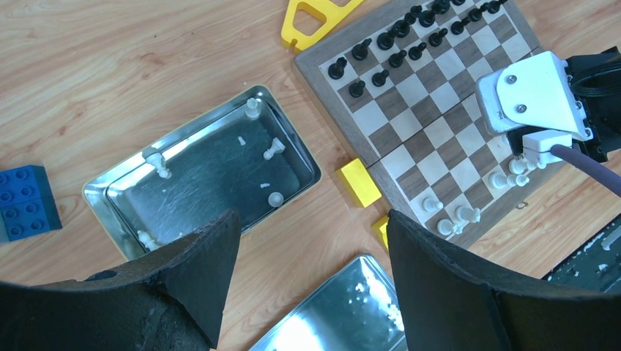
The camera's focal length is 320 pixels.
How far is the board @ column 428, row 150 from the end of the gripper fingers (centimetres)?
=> 25.3
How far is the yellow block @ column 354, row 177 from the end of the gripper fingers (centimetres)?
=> 19.9
